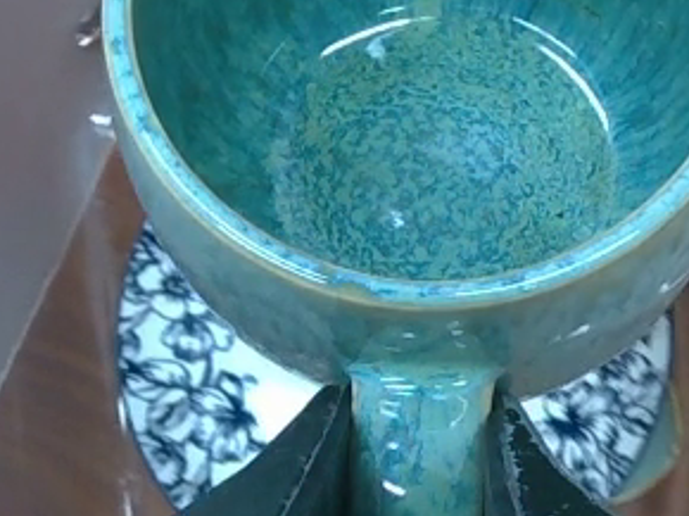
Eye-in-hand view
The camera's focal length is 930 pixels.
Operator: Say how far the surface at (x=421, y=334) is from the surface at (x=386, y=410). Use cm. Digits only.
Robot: 1.3
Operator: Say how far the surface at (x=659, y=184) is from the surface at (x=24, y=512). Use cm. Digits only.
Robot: 40.5
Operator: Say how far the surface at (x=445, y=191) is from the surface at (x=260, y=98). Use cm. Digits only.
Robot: 3.7
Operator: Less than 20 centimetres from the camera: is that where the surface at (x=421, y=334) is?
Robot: Yes
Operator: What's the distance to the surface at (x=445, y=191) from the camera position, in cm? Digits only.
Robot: 17.1
